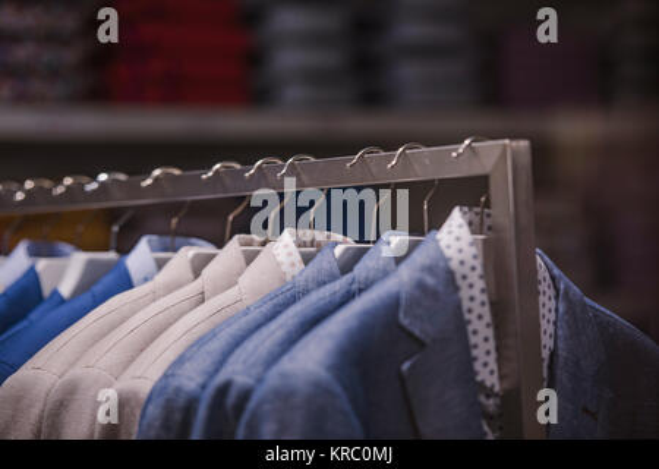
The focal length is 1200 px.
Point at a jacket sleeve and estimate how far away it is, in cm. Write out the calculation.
Position in the image: (299, 408)
Opposite edges: (246, 408), (355, 412)
Apparent size = √((355 - 246)² + (412 - 408)²) = 109 px
Physical size ≈ 15.1 cm
Depth = focal length × physical size / apparent size = 1200 × 15.1 / 109 = 166.2 cm
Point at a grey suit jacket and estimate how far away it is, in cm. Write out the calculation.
Position in the image: (129, 346)
Opposite edges: (41, 431), (255, 238)
Apparent size = √((255 - 41)² + (431 - 238)²) = 288 px
Physical size ≈ 47.4 cm
Depth = focal length × physical size / apparent size = 1200 × 47.4 / 288 = 197.5 cm
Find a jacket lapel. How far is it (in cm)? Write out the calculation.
Position in the image: (437, 348)
Opposite edges: (428, 235), (451, 437)
Apparent size = √((451 - 428)² + (437 - 235)²) = 203 px
Physical size ≈ 30.5 cm
Depth = focal length × physical size / apparent size = 1200 × 30.5 / 203 = 180.3 cm
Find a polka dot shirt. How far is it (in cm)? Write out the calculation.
Position in the image: (481, 309)
Opposite edges: (463, 207), (501, 430)
Apparent size = √((501 - 463)² + (430 - 207)²) = 226 px
Physical size ≈ 35.2 cm
Depth = focal length × physical size / apparent size = 1200 × 35.2 / 226 = 186.9 cm
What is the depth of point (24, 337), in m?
2.170
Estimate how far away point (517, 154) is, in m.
1.869
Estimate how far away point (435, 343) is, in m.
1.805
